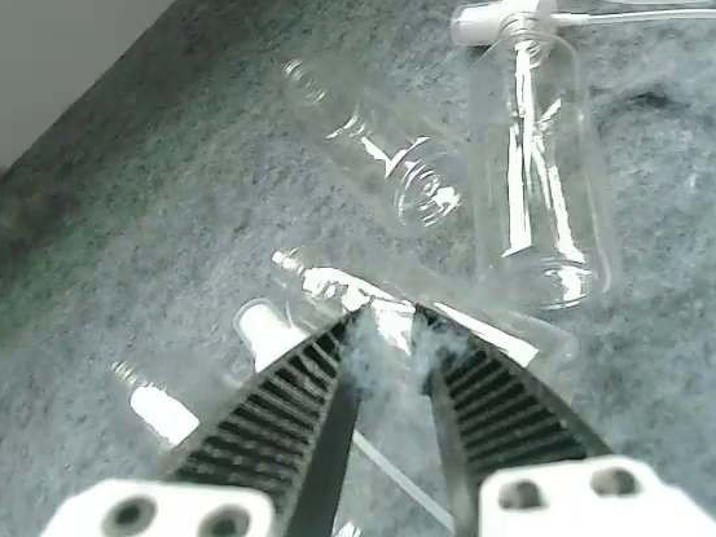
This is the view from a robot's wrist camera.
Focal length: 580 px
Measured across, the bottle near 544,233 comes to 5 cm.
